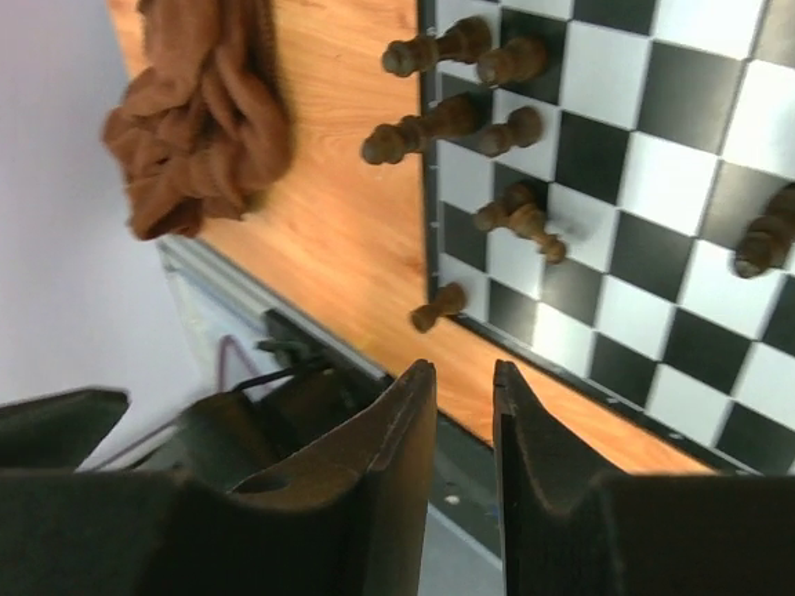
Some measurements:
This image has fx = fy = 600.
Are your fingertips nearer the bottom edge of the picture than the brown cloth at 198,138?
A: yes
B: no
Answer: A: yes
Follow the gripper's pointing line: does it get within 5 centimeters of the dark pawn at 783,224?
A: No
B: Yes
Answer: A: No
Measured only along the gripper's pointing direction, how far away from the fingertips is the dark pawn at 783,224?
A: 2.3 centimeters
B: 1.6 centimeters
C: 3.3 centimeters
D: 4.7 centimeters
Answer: D: 4.7 centimeters
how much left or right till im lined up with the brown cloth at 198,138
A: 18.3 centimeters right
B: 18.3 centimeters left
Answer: B: 18.3 centimeters left
